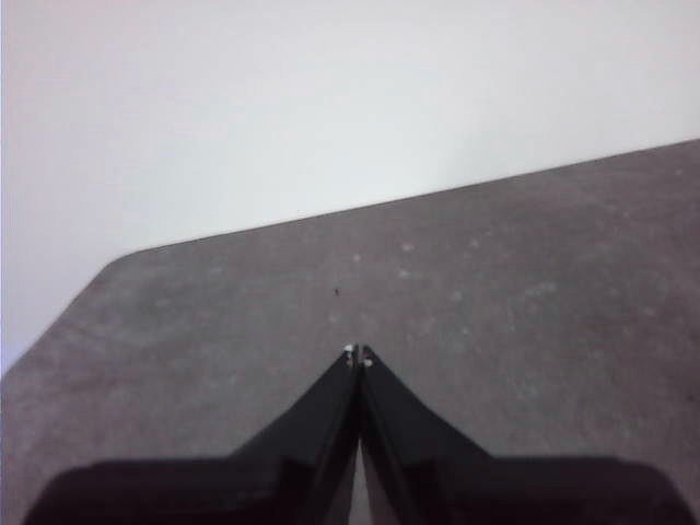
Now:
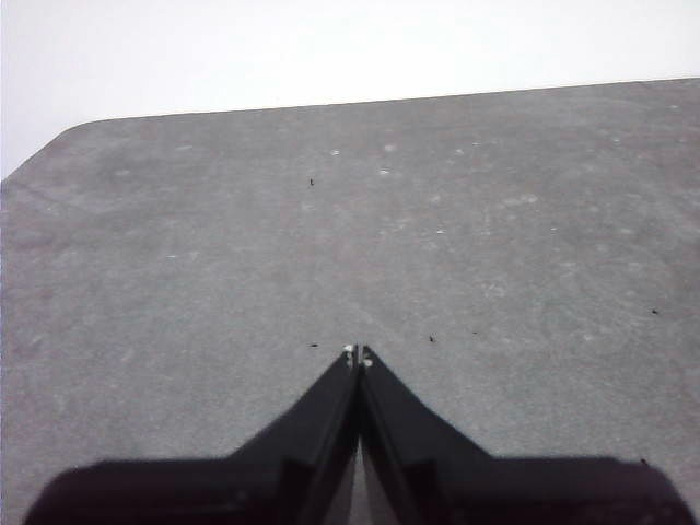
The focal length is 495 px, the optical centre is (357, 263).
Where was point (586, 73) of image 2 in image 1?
[587, 151]
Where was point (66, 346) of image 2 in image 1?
hidden
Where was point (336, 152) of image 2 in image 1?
[357, 258]
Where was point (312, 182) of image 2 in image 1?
[337, 292]
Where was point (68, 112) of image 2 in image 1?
[110, 247]
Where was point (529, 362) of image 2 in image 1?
hidden
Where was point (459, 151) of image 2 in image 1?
[475, 243]
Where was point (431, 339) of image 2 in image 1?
hidden
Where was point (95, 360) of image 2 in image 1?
hidden
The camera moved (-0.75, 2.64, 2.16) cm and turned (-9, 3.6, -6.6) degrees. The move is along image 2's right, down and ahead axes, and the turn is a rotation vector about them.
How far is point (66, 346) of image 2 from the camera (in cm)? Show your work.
Same point in image 1: hidden, so can't triangulate
Depth by eye ≈ 32.5 cm
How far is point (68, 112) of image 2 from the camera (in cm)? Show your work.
Same point in image 1: (110, 247)
Lens distortion: small
Corrected for the turn = (110, 247) rotated by (9, -3.6, 6.6) degrees = (72, 134)
Parallax in y = 134 − 112 = 22 px
Pixels from centre = 134 − 263 = -129 px
Depth = (focal length × move down − pixels from centre × move ahead) ÷ parallax = (495 × 2.64 − (-129) × 2.16) ÷ 22 = (1306.8 − (-278.64)) ÷ 22 = 1585.44 ÷ 22 = 72.1 cm
